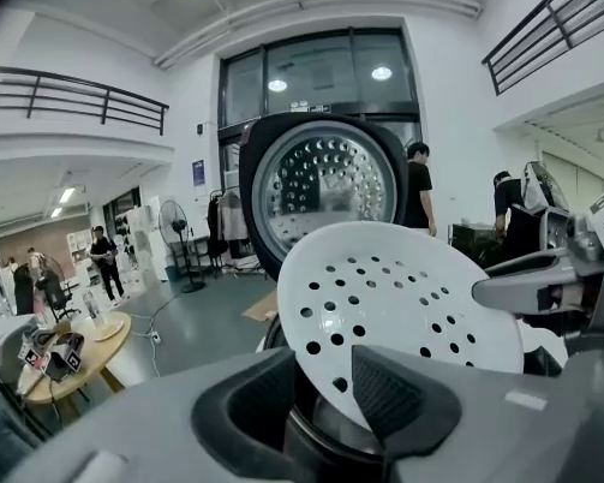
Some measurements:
What depth does the camera see the spot at pixel (202, 355) at?
Answer: 1.29 metres
Now determine: the spot at pixel (211, 269) or the spot at pixel (255, 340), which is farther from the camera?
Answer: the spot at pixel (211, 269)
Quick sanity check: the spot at pixel (241, 121) more than 6 metres out from the camera? (Y/N)
Answer: N
Kindly provide the distance between the spot at pixel (202, 355) and the spot at pixel (241, 121).
Answer: 3.56 metres
Give me the range from the camera to the spot at pixel (364, 147).
Answer: 0.25 metres
How far away does the spot at pixel (162, 162) sit from the point where this was shot?
Answer: 3.01 metres
How far apart, point to point, are the spot at pixel (364, 147) and the spot at pixel (274, 105)?
Answer: 3.47 metres
distance camera the spot at pixel (274, 105)
Answer: 2.83 metres
